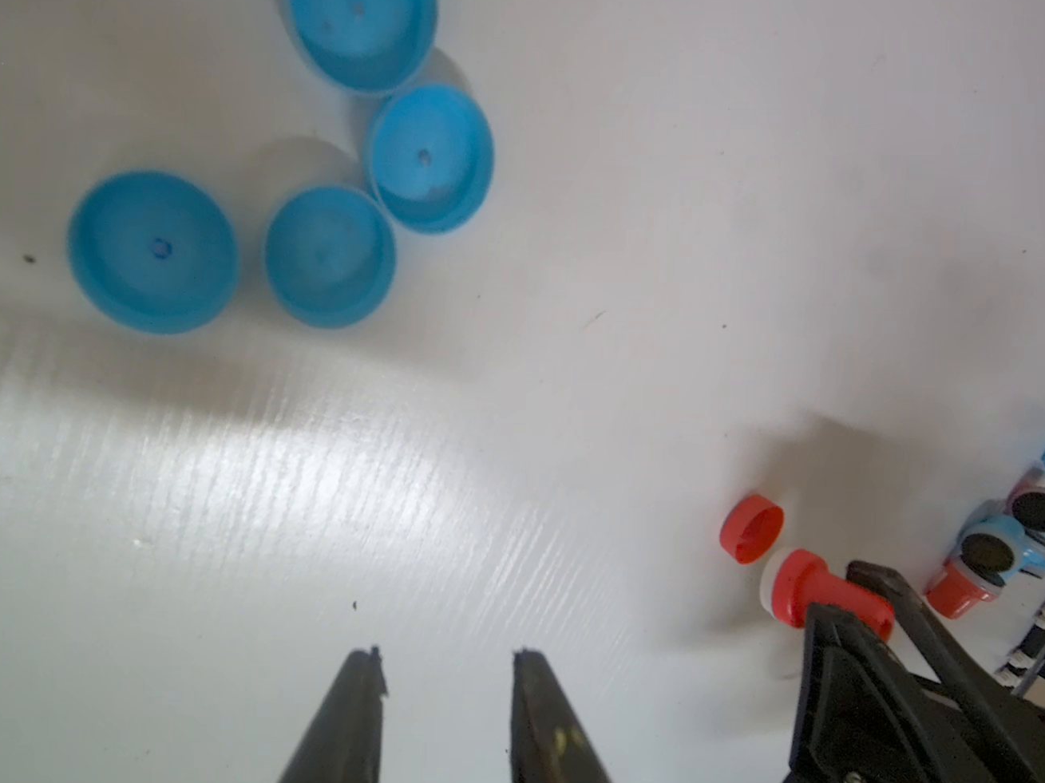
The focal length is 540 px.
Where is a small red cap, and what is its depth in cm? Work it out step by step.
Pixel: (755, 523)
Opposite edges: (729, 553), (774, 503)
Size in the image = √((774 - 729)² + (553 - 503)²) = 67 px
Real size ≈ 2.6 cm
Depth = focal length · real size / size in the image = 540 · 2.6 / 67 = 21.0 cm
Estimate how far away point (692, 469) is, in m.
0.188
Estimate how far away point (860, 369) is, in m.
0.209
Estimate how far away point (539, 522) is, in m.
0.166
